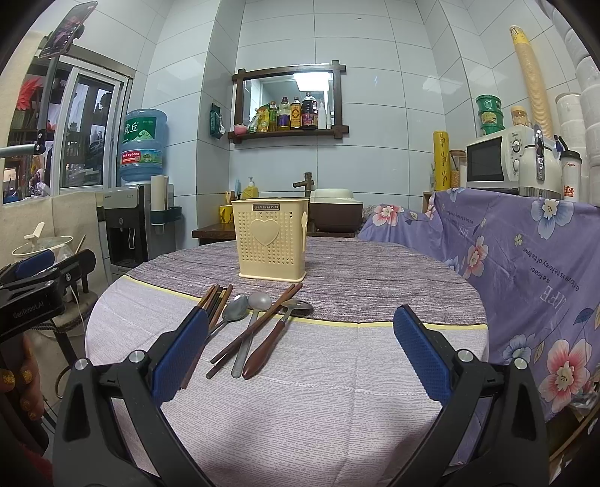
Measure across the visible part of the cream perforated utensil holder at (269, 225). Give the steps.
Actual size ≈ 13.6 cm
Edge pixels: (236, 240), (305, 240)
Size in the image = 305 − 236 = 69 px
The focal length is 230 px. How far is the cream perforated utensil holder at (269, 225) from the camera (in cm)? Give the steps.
Depth = focal length × actual size / size in the image = 230 × 13.6 / 69 = 45.3 cm
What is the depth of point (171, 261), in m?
0.55
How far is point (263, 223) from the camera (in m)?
0.42
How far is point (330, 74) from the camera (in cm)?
123.2
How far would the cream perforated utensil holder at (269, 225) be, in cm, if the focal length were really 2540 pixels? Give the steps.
Depth = focal length × actual size / size in the image = 2540 × 13.6 / 69 = 500.6 cm
